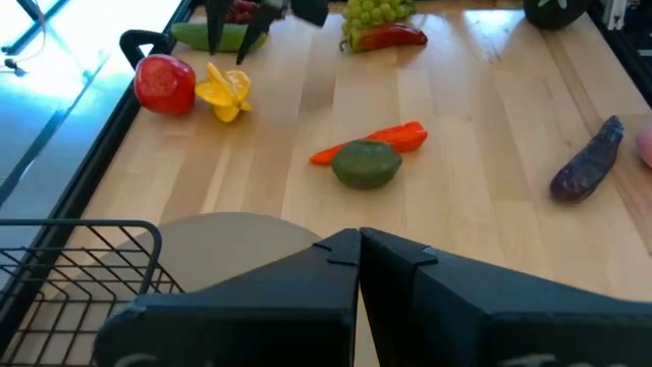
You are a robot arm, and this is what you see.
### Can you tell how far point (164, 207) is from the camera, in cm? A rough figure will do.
Close to 39 cm.

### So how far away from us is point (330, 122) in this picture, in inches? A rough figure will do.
18 in, roughly.

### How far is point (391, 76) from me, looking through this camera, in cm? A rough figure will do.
The depth is 50 cm.

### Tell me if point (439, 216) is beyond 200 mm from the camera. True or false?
True.

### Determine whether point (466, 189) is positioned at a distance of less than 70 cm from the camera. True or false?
True.

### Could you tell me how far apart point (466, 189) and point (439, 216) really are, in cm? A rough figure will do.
My estimate is 5 cm.

